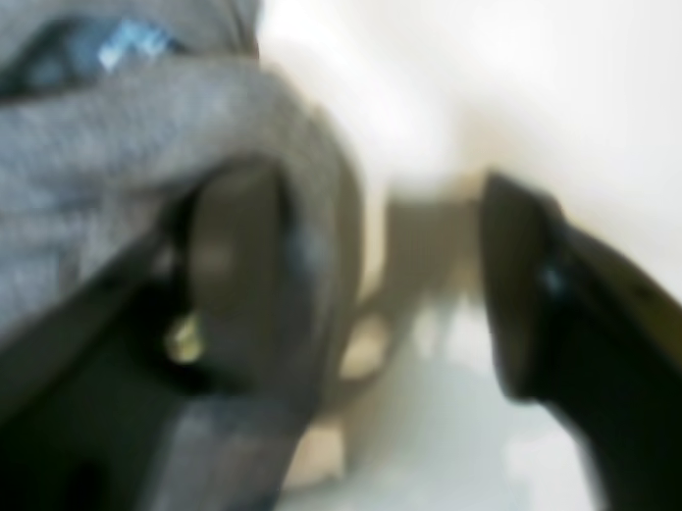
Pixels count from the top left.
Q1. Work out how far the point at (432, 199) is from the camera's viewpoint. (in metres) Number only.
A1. 0.182

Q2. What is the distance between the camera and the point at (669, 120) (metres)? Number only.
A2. 0.171

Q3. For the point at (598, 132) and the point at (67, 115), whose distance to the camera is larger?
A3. point at (598, 132)

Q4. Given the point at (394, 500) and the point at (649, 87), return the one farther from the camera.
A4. point at (394, 500)

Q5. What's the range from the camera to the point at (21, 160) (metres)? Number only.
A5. 0.148

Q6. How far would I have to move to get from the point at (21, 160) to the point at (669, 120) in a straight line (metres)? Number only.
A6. 0.197

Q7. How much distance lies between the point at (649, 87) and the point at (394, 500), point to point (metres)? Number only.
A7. 0.183

